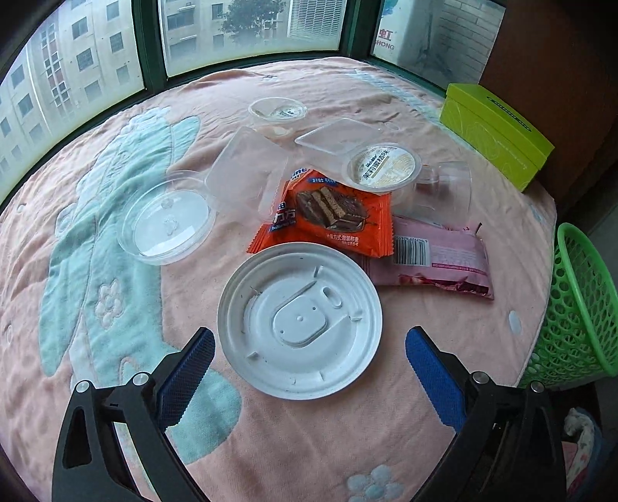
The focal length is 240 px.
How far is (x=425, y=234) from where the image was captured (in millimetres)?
169

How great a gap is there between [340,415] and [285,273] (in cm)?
9.8

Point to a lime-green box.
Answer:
(496, 133)

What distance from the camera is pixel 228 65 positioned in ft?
1.370

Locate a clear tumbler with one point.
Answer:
[444, 191]

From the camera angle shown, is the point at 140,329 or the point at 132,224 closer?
the point at 140,329

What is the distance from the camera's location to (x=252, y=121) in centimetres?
26.7

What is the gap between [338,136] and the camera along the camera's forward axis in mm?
229

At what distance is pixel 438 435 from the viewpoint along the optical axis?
110 millimetres

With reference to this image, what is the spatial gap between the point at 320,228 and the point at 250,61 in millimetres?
598

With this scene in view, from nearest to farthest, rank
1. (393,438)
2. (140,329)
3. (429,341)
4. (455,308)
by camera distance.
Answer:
(429,341) → (393,438) → (140,329) → (455,308)

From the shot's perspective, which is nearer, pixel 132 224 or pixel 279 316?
pixel 279 316

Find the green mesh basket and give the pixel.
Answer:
(579,305)

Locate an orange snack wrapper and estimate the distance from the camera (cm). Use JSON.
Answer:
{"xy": [328, 214], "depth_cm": 15.1}

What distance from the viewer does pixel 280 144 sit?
0.241 meters

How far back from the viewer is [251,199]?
194 millimetres

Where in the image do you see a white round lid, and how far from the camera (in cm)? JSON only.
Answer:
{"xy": [300, 319], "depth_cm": 14.2}

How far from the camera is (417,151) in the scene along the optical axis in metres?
0.263

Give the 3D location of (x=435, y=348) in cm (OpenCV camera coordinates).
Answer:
(5.4, 3.6, 8.6)

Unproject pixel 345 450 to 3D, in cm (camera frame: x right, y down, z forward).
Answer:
(2.2, 11.1, 10.8)

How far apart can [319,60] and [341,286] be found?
67.8 centimetres

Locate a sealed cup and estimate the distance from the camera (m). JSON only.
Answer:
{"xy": [381, 167], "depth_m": 0.187}

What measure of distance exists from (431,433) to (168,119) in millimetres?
484
